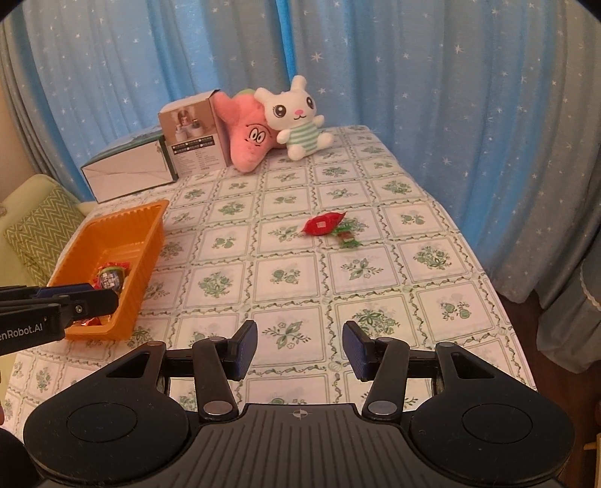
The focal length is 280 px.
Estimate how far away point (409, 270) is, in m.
0.35
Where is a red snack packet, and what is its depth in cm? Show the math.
Location: (322, 224)
Opposite edges: (303, 230), (342, 218)
Size in pixels = sqrt((342 - 303)^2 + (230 - 218)^2) = 41 px
True size: about 6.1 cm
Distance from the camera = focal length * true size / size in pixels = 280 * 6.1 / 41 = 41.7 cm
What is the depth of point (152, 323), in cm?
34.3
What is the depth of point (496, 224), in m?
0.93
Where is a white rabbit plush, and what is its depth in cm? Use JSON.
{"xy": [291, 110], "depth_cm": 53.8}
